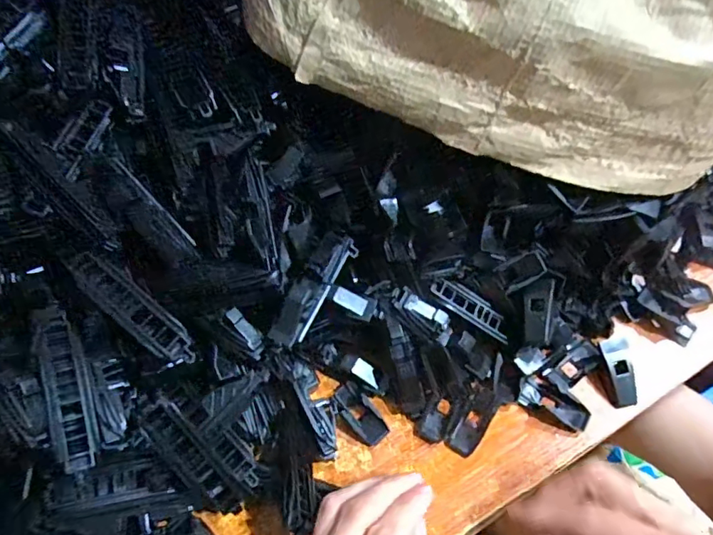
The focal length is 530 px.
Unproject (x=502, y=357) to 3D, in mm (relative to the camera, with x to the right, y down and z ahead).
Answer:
(92, 57, 330)

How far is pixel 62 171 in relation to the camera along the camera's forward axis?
281 mm

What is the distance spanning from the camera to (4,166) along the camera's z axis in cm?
27.8

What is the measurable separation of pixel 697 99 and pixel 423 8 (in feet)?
0.472

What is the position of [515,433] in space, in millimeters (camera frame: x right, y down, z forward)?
(97, 101, 320)

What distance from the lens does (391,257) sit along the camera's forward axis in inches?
12.14

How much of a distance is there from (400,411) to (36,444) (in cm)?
19.6

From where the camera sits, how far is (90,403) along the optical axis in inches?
10.22

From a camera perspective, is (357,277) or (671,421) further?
(671,421)

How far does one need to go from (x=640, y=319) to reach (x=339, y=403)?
20.6cm

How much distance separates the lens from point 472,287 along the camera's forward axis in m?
0.338

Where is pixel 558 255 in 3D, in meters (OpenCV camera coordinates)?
(0.129, -0.008, 0.336)

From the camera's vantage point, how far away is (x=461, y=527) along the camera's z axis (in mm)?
294

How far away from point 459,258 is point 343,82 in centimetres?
12.9

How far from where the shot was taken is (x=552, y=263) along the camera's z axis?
0.336 metres

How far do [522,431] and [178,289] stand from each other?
8.69 inches

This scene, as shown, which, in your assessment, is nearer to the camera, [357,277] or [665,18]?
[665,18]

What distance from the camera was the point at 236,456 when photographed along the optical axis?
291 mm

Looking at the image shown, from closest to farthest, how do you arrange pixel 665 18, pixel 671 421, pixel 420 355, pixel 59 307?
pixel 665 18
pixel 59 307
pixel 420 355
pixel 671 421

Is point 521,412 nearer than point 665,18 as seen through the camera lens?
No

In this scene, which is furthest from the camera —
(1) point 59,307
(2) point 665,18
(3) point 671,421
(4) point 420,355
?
(3) point 671,421

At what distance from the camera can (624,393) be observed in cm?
31.9

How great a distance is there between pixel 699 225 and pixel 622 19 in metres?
0.193
